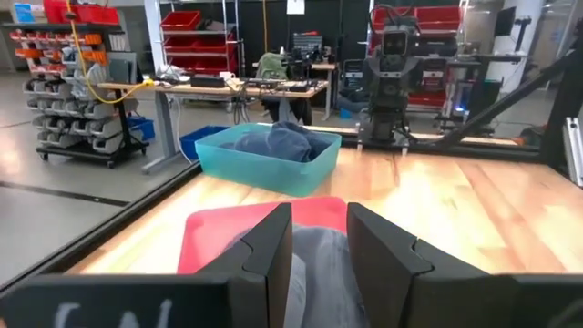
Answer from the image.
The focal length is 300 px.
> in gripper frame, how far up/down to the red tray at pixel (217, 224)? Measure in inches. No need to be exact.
Down: 5 inches
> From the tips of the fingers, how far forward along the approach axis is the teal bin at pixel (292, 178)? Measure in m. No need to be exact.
About 0.38 meters
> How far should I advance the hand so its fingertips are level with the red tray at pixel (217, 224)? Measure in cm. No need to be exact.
About 20 centimeters
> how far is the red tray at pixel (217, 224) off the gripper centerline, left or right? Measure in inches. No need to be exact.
Left: 4 inches
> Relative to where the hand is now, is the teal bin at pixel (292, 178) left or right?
Left
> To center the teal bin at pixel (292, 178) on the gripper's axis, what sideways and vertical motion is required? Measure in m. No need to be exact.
Left: 0.01 meters and down: 0.14 meters
